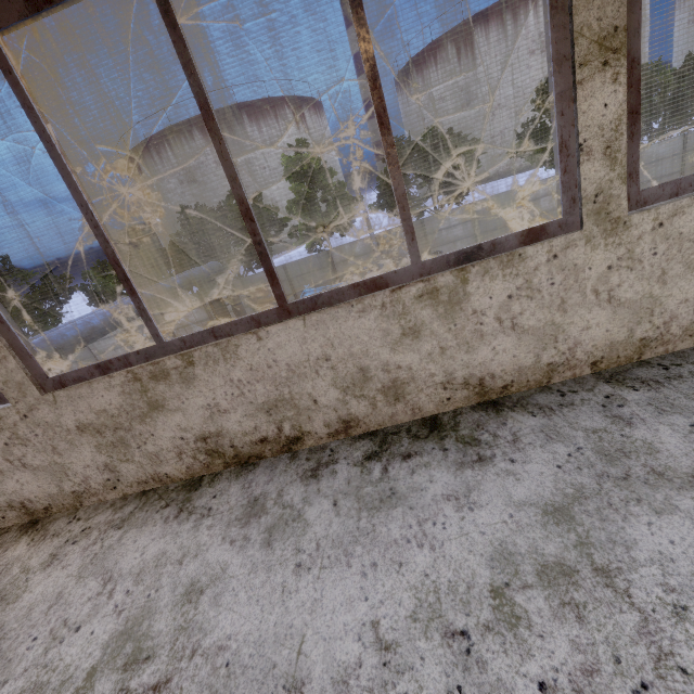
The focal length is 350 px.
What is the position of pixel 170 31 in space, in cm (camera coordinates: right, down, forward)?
(-70, -125, 138)

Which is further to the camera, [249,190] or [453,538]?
[249,190]

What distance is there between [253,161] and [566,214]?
87.0 m

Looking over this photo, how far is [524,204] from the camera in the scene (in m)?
20.1

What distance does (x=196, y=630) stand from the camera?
131 cm

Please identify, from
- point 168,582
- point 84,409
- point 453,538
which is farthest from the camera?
point 84,409

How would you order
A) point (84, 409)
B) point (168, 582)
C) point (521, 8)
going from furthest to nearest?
1. point (521, 8)
2. point (84, 409)
3. point (168, 582)

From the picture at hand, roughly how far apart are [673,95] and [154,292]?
103 ft

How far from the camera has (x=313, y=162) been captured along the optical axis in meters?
24.9

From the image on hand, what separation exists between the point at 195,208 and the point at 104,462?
2250 centimetres

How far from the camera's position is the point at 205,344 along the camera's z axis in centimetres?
189

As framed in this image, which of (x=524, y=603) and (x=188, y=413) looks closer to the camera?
(x=524, y=603)

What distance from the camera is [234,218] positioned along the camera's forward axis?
2294 cm

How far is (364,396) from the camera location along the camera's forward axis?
199 cm

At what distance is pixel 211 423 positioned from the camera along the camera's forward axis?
206cm

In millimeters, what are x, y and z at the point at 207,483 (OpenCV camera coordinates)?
(-850, 830, 2117)

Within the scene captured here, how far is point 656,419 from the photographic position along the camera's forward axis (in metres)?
1.53

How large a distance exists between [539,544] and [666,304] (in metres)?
1.46

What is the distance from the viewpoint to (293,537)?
5.12 feet

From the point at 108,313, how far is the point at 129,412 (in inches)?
325

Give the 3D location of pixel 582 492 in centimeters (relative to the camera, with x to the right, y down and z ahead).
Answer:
(91, 56, 133)

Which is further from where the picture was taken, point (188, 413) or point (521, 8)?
point (521, 8)

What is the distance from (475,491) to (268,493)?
106 centimetres
